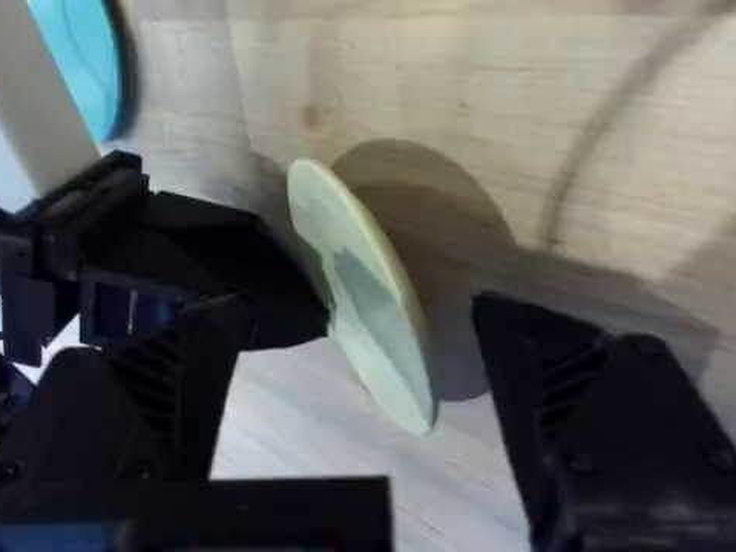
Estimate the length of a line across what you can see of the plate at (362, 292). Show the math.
Real span ≈ 10.5 cm
Edge pixels: (322, 165), (414, 433)
Apparent span = √((414 - 322)² + (433 - 165)²) = 283 px
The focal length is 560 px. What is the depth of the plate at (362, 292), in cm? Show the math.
Depth = focal length · real span / apparent span = 560 · 10.5 / 283 = 20.8 cm
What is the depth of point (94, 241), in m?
0.22
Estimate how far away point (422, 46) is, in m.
0.20
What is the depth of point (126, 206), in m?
0.25
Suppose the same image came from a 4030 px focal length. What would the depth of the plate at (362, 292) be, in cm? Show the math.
Depth = focal length · real span / apparent span = 4030 · 10.5 / 283 = 149.5 cm
